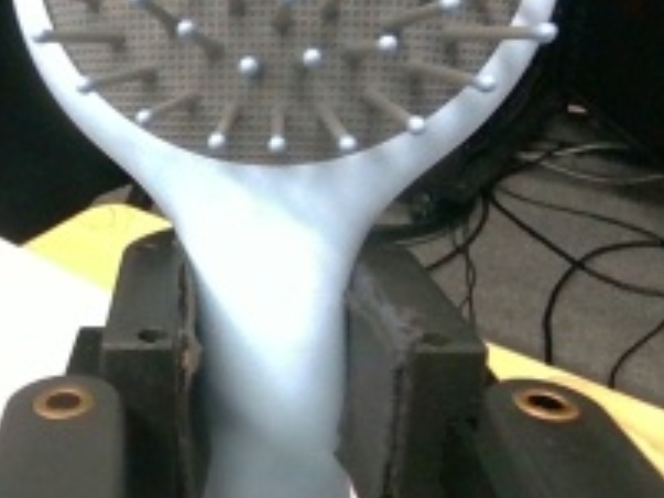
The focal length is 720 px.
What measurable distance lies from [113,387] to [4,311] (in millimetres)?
318

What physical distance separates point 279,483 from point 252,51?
5.4 cm

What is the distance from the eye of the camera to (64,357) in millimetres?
322

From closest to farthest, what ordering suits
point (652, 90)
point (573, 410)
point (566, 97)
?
point (573, 410) < point (652, 90) < point (566, 97)

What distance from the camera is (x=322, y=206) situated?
9.1 centimetres

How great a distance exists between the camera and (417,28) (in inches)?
3.43

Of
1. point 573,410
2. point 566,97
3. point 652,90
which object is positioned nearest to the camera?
point 573,410

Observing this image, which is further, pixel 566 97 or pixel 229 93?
pixel 566 97

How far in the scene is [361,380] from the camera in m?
0.088

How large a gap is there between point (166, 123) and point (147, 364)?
3.1 cm

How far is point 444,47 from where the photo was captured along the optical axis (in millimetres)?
89

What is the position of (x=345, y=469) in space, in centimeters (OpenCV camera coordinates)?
(0.1, 2.8, 9.3)

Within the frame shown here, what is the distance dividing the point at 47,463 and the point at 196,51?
5.1 cm

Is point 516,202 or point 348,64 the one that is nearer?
point 348,64

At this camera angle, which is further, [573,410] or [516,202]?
[516,202]

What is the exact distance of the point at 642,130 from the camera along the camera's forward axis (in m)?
1.681

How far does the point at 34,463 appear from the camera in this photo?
0.188 ft

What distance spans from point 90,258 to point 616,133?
160.0cm

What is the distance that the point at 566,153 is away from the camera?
191.2 centimetres

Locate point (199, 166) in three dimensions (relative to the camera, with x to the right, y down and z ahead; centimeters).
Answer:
(-1.7, -1.0, 8.9)

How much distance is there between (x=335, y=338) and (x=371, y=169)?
22mm

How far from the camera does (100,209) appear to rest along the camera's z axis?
464 mm

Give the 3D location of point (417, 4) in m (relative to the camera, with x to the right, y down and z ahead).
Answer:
(0.009, -0.028, 0.087)
